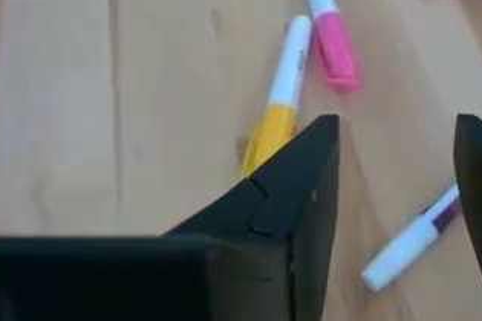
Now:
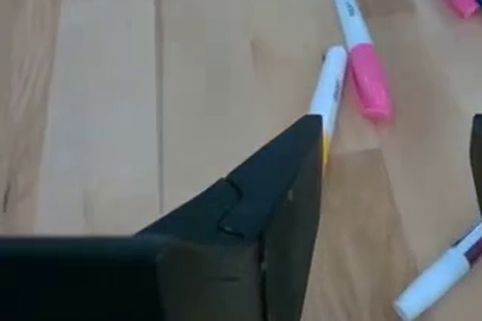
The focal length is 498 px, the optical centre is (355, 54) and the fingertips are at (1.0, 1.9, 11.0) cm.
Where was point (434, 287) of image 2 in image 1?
[402, 256]
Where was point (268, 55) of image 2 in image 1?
[229, 26]
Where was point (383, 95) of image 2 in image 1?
[350, 65]
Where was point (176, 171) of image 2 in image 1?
[135, 151]
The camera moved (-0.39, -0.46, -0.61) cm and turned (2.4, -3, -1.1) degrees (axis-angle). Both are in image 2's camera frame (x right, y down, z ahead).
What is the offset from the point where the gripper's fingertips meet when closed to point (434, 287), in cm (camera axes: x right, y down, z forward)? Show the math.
In image 1: (402, 256)
Lens distortion: small
Without the rotation = (402, 256) rotated by (-2.4, 3, 1.1) degrees = (425, 283)
Parallax in x = 425 - 434 = -9 px, too small to triangulate
Depth by eye ≈ 17.4 cm
Right of the camera = (x - centre x) * depth / focal length = (434 - 355) * 17.4 / 498 = 2.8 cm
Down from the camera = (y - centre y) * depth / focal length = (287 - 54) * 17.4 / 498 = 8.1 cm
From the fingertips = (right, down, depth) - fingertips = (2.8, 8.1, 17.4) - (1.0, 1.9, 11.0) = (1.8, 6.2, 6.4) cm
Is that point where the fingertips would close? no
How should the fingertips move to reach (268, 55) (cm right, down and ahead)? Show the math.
In image 1: (229, 26)
Lens distortion: small
Without the rotation = (229, 26) rotated by (-2.4, 3, 1.1) degrees = (257, 45)
Parallax in x = 257 - 268 = -11 px
Pixels from centre = 257 - 355 = -98 px
Depth = (focal length * move right - pixels from centre * move ahead) / parallax = (498 * (-0.39) - (-98) * (-0.61)) / (-11) = (-194.22 - 59.78) / (-11) = -254 / (-11) = 23.1 cm
Right of the camera = (x - centre x) * depth / focal length = (268 - 355) * 23.1 / 498 = -4.0 cm
Down from the camera = (y - centre y) * depth / focal length = (55 - 54) * 23.1 / 498 = 0.0 cm
From the fingertips = (right, down, depth) - fingertips = (-4.0, 0.0, 23.1) - (1.0, 1.9, 11.0) = (-5.0, -1.9, 12.1) cm
Is that point where the fingertips would close? no
